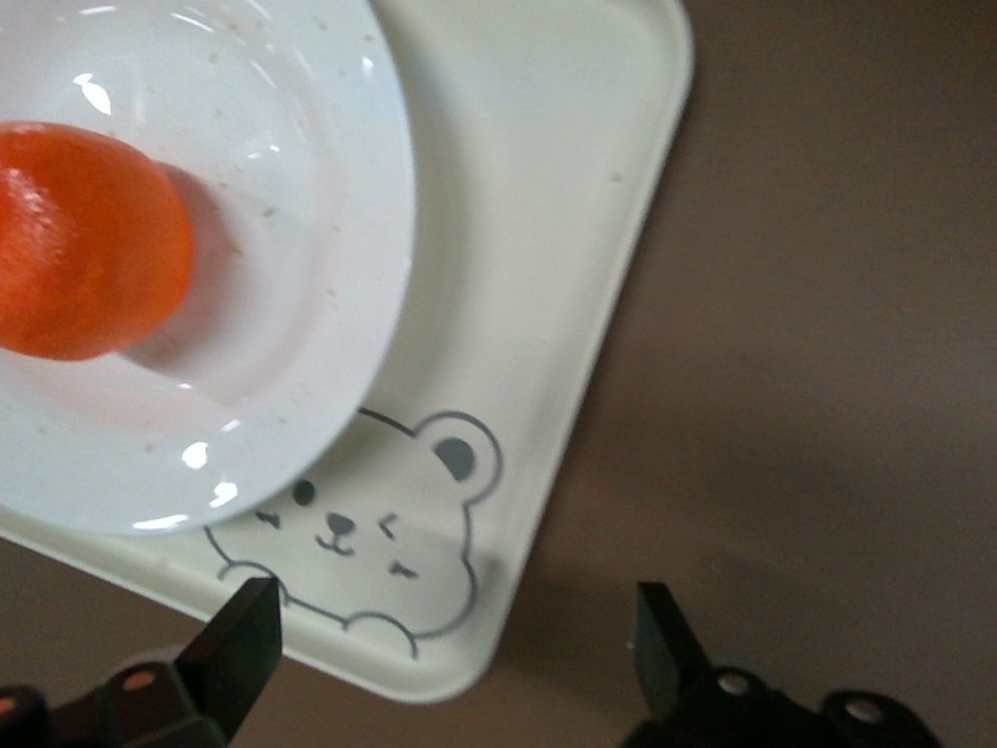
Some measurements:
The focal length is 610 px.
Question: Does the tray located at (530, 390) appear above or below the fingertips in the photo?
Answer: above

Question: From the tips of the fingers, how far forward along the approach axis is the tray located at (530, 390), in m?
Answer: 0.053

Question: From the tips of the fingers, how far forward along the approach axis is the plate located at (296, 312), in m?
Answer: 0.063

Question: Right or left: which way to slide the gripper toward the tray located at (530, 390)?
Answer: right

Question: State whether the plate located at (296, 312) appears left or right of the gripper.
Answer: left

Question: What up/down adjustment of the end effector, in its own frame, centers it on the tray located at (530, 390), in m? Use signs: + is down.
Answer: -0.049

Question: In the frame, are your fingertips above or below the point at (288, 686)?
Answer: above

